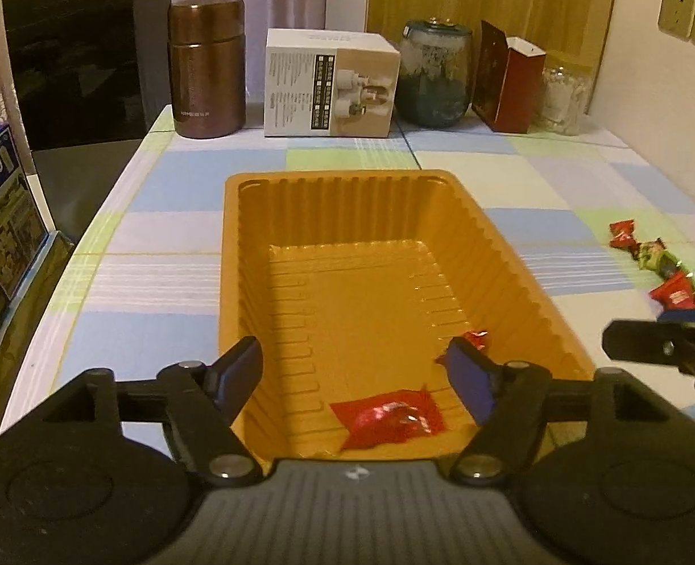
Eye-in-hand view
Q1. quick q: the point at (111, 93) farther from cam than the point at (605, 179)?
A1. Yes.

Q2. checking depth order, the point at (183, 105) or the point at (16, 259) nearer the camera?
A2. The point at (183, 105).

Q3. Of the point at (78, 512) and the point at (84, 29), which one is farther from the camera?
A3. The point at (84, 29).

Q4. Give the 3D distance separating the point at (605, 179) and the point at (566, 60). Use m.
A4. 0.231 m.

Q5. what depth is the point at (566, 60) at
Use m.
A5. 0.590 m.

